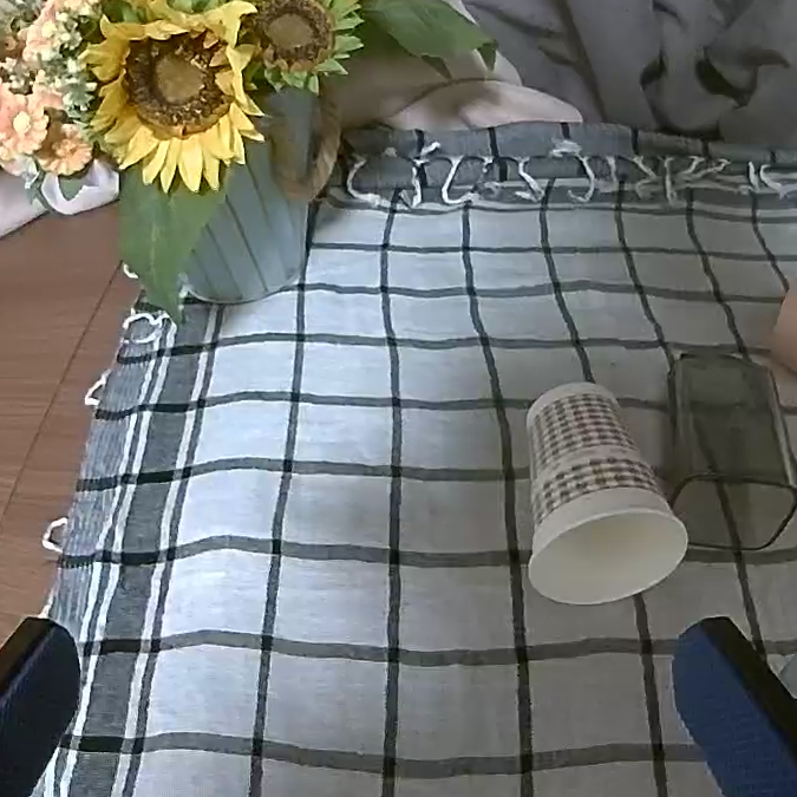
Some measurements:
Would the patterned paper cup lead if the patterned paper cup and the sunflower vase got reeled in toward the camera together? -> yes
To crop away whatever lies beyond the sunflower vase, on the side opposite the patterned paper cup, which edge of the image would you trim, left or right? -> left
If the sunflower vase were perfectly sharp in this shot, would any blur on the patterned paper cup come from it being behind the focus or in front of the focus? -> in front of the focus
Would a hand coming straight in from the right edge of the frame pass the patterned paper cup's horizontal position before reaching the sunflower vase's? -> yes
